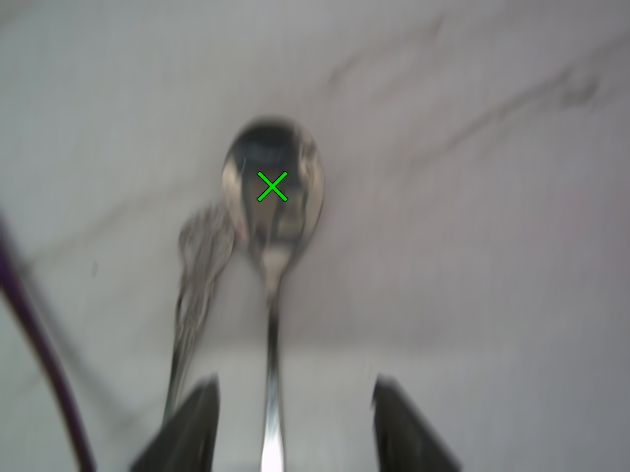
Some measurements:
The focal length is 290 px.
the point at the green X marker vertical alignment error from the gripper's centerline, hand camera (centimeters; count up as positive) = 5.5
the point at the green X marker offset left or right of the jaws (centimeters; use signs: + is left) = 0.8
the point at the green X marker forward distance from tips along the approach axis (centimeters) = 3.6
